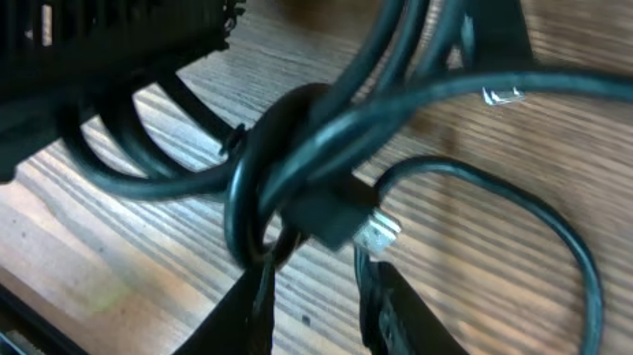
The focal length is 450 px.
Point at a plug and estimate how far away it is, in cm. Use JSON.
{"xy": [335, 213], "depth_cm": 11.1}
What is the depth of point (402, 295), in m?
0.075
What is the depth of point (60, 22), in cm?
10.4
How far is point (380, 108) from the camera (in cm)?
9.1
